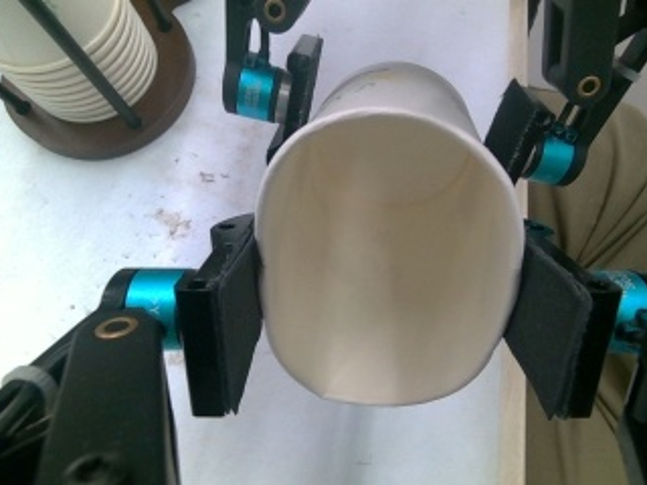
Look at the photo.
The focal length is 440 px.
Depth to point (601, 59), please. 100 millimetres
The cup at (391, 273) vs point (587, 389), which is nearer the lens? point (587, 389)
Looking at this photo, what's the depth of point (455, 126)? 78 millimetres
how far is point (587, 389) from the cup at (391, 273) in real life 65 millimetres
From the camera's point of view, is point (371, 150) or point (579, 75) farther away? point (371, 150)
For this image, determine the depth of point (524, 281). 87 millimetres
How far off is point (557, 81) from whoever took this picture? 110 millimetres
